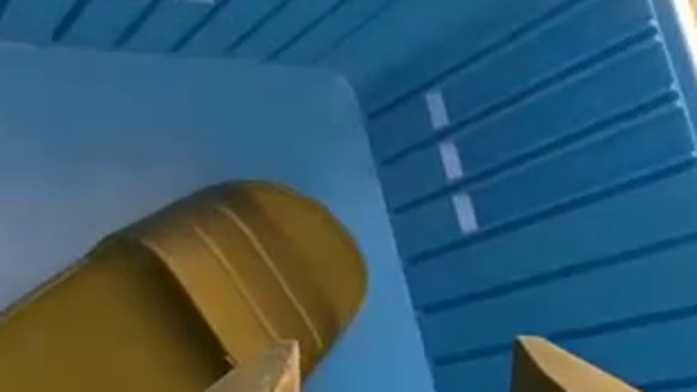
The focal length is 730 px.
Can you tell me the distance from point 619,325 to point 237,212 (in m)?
0.192

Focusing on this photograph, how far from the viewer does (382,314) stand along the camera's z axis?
0.422m

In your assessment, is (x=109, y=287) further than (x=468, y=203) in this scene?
No

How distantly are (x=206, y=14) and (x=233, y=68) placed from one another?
0.054 m

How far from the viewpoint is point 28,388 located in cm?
26.8

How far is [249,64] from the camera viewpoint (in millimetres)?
413

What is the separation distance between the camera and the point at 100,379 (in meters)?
0.285

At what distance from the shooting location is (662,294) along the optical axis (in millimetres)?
345

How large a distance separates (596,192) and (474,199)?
0.072 metres

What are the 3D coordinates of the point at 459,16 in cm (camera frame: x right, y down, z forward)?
(5.9, -9.6, 40.3)

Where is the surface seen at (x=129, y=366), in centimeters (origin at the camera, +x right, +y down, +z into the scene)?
(-8.9, 6.9, 29.4)

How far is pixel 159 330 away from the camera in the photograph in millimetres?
306

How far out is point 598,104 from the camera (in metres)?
0.365

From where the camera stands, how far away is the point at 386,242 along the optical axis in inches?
17.55

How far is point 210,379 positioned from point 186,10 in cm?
16.9

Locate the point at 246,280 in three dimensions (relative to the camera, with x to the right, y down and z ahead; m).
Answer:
(-0.044, 0.037, 0.319)

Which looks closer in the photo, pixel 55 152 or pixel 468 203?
pixel 55 152

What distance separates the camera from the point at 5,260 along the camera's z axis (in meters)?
0.294

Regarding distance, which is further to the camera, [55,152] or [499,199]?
[499,199]

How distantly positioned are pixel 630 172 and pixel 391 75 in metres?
0.154

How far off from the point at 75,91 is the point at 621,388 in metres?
0.307
